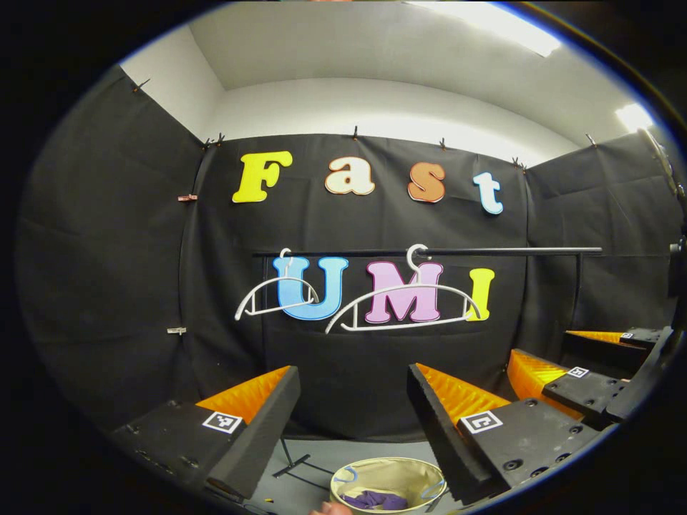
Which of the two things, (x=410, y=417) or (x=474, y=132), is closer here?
(x=410, y=417)

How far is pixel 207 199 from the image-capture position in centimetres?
99.6

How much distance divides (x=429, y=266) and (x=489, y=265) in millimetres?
347

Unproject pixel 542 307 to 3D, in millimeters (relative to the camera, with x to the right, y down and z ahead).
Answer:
(1074, 304, 863)

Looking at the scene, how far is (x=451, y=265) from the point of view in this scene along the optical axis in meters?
0.990

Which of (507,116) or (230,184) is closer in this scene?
(230,184)

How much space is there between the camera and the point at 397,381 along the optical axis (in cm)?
93.8

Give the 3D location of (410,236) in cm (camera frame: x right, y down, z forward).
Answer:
(30.8, -11.2, 102.1)

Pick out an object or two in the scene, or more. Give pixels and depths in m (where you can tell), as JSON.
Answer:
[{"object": "black rail", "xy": [440, 251], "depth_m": 0.438}, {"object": "grey floor", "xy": [304, 493]}, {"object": "clothes", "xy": [376, 501]}, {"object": "laundry hamper", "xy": [390, 472]}]

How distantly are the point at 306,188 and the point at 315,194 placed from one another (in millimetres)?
57

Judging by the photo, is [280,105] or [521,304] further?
[280,105]

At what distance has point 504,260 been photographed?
98.6 cm

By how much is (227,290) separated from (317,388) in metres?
0.689

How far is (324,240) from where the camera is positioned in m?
1.010

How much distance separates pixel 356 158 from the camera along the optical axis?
1.060 meters

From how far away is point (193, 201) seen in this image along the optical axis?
97.8 centimetres

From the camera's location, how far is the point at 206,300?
0.959 metres

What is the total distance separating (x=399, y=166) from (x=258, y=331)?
1151mm
